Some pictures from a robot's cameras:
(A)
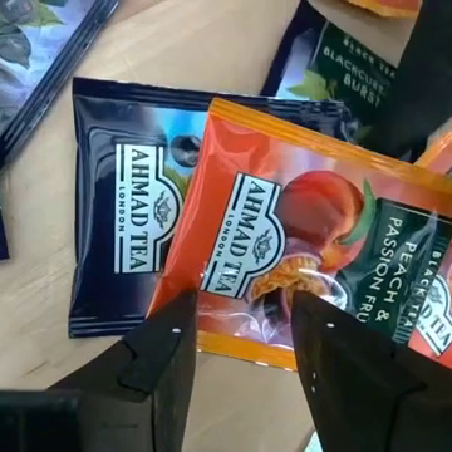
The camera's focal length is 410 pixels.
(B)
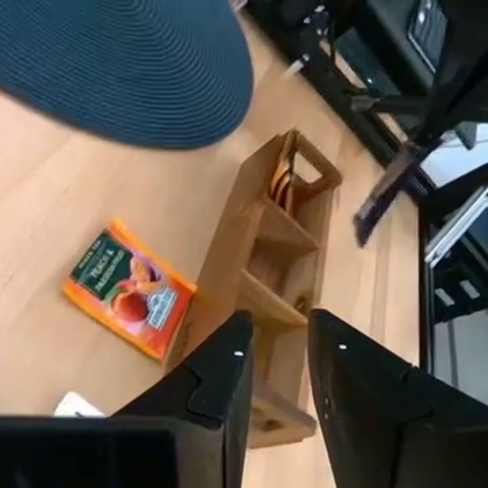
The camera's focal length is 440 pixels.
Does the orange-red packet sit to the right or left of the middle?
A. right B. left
B
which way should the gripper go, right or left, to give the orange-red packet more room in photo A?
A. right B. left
B
